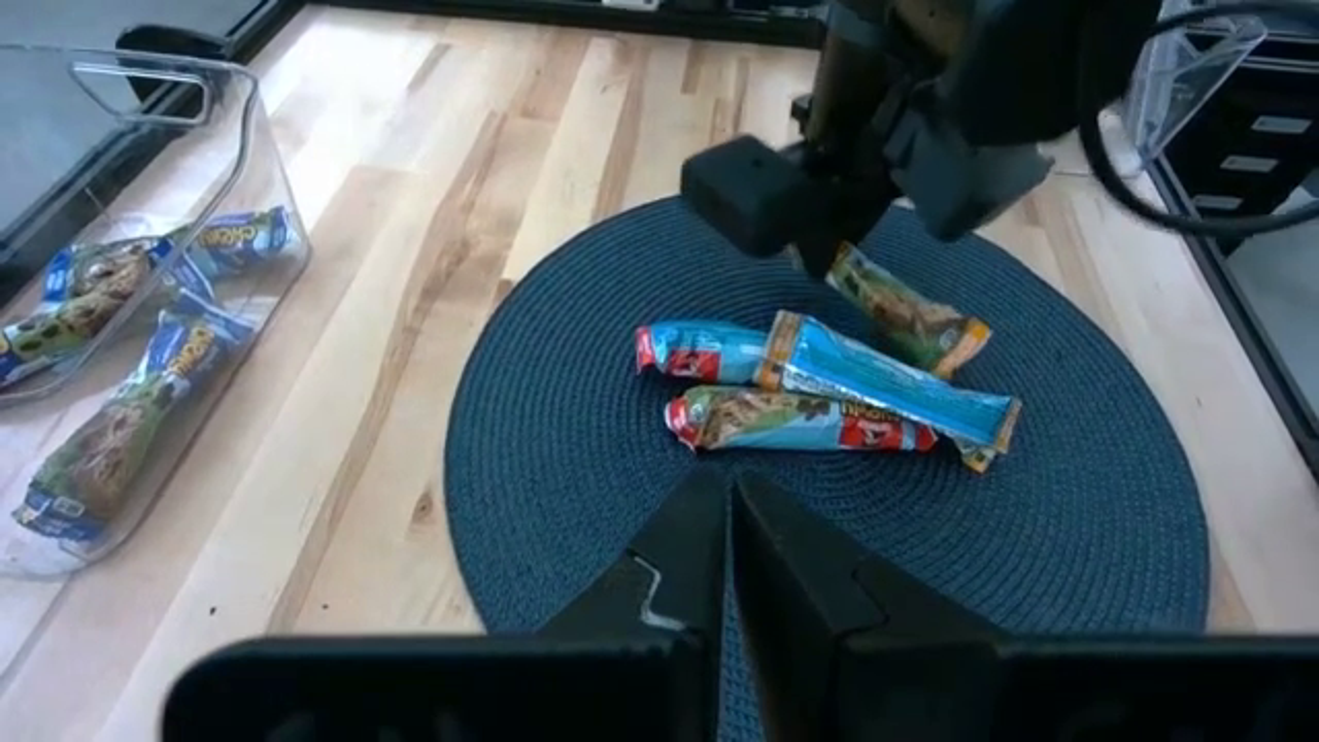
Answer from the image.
The estimated width of the wrapper seen at [722, 415] is 2.8 cm.
The image puts the wrapper seen at [722, 415] at a depth of 33.0 cm.
The actual length of the wrapper seen at [722, 415] is close to 12.0 cm.
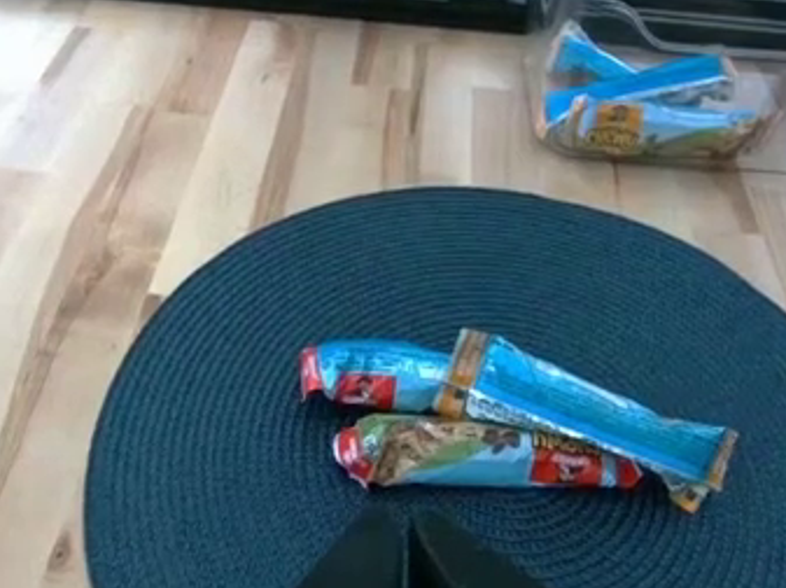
The image puts the wrapper seen at [397, 449] at a depth of 32.9 cm.
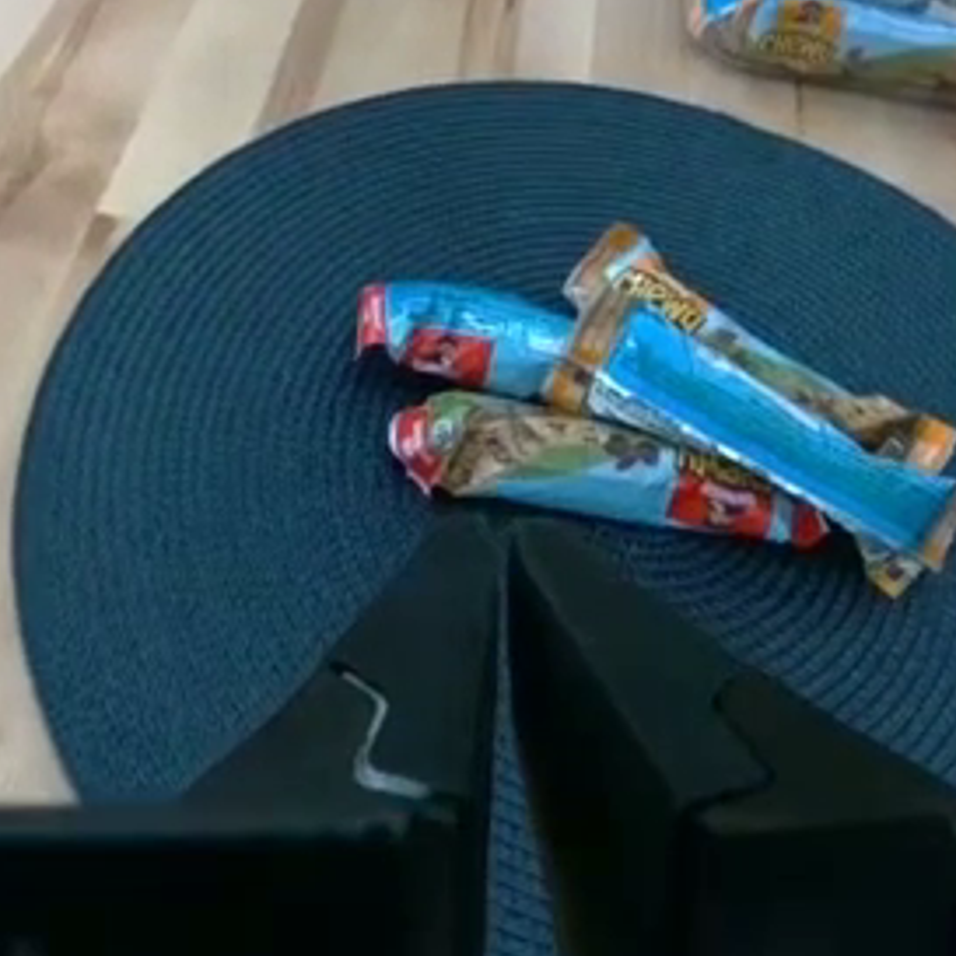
The image puts the wrapper seen at [481, 446] at a depth of 33.7 cm.
